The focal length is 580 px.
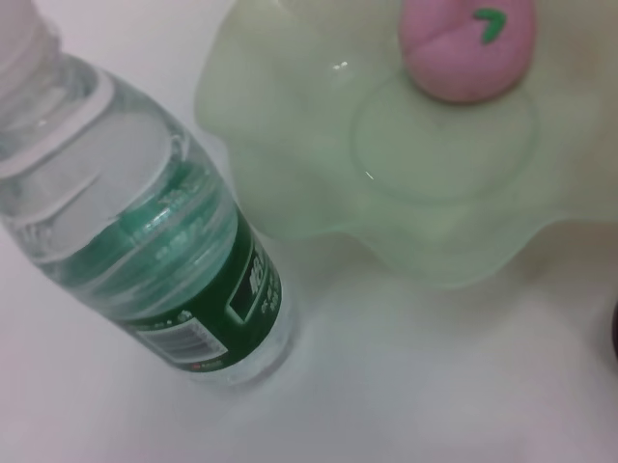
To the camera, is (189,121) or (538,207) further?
(189,121)

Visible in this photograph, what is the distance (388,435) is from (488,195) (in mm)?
117

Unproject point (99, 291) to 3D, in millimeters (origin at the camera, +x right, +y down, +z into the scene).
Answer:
(-61, 17, 167)

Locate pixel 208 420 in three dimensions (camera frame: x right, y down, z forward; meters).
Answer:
(-0.045, 0.078, 0.246)

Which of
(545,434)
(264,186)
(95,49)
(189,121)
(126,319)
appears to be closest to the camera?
(126,319)

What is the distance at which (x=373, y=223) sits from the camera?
275 millimetres

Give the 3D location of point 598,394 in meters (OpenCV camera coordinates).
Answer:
(0.104, 0.060, 0.217)

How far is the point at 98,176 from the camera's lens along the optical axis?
0.492ft

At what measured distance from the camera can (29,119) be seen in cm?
13.5

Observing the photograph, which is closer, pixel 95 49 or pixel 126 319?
pixel 126 319

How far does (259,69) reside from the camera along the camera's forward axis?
0.292 meters

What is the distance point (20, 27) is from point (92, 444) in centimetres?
18.9

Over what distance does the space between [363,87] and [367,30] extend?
1.21 inches

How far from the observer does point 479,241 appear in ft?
0.850

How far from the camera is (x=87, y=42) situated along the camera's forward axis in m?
0.405

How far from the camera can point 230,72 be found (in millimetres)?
276

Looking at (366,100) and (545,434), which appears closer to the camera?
(545,434)

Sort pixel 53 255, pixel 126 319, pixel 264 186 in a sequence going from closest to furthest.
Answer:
pixel 53 255 < pixel 126 319 < pixel 264 186

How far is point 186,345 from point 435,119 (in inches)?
6.75

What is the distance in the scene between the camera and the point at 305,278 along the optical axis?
270 mm

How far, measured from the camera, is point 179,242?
0.555 feet

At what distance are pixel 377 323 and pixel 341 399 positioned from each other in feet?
0.116

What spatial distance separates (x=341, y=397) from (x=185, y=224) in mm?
109
